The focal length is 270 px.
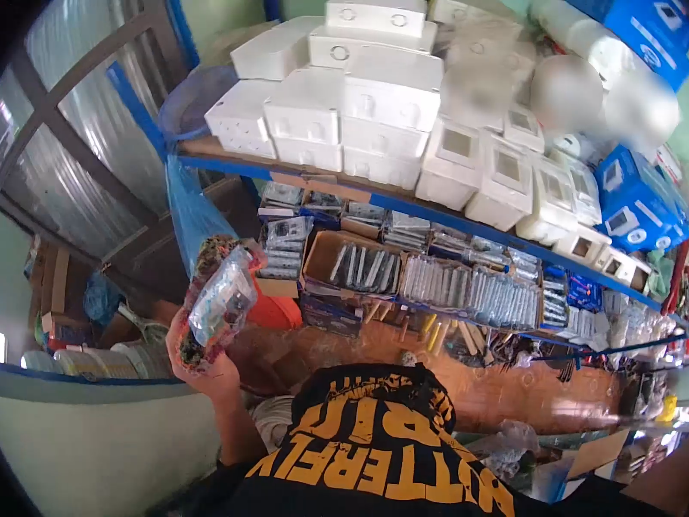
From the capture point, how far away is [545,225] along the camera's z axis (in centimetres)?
27.3

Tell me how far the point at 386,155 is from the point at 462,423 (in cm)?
160.5

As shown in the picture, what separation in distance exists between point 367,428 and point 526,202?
0.36 meters

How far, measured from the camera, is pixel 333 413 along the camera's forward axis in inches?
13.87

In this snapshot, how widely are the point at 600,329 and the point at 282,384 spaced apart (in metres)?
1.57

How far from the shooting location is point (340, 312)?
1220 mm

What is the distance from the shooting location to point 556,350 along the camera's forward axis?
1125mm

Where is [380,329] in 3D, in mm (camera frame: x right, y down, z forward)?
(205, 409, 1481)

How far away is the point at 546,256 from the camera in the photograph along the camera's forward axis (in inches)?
12.78

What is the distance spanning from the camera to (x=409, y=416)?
13.10 inches

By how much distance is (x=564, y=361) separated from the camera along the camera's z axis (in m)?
1.11

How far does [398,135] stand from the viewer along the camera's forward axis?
0.26 meters

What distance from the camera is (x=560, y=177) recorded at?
27.9 centimetres

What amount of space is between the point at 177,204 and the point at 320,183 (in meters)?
0.34

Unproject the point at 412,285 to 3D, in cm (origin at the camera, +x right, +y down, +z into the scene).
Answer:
(20.2, 8.0, 77.1)

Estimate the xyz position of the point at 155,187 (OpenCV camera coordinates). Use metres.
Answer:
(-0.826, -0.305, 0.906)

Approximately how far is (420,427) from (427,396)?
0.545ft

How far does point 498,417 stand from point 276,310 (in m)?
1.46
